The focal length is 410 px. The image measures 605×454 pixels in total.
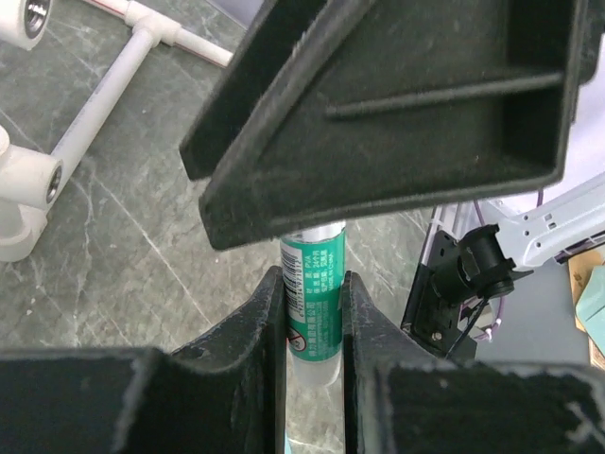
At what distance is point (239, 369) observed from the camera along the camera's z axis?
0.064m

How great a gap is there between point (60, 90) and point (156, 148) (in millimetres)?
124

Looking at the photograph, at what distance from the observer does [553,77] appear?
0.084 metres

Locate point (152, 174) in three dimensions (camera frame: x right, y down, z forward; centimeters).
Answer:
(-17.7, -6.2, 50.2)

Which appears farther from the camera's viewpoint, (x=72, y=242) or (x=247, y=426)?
(x=72, y=242)

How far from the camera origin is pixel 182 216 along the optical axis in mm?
493

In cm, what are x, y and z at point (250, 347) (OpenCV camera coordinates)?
(-1.0, 2.3, 7.9)

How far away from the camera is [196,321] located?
0.441m

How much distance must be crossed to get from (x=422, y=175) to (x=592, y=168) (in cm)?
75.7

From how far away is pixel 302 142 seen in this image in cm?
9.0

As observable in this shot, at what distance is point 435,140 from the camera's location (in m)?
0.096

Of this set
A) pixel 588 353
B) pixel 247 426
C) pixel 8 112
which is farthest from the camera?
pixel 588 353

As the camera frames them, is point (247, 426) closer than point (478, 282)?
Yes

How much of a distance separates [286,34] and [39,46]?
0.535m

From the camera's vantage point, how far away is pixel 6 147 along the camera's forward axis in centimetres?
26.8

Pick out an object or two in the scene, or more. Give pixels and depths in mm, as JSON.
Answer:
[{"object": "green glue stick", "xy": [313, 293], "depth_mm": 120}]

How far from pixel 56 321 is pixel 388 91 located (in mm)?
405

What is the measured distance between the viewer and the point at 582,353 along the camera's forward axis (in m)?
0.683
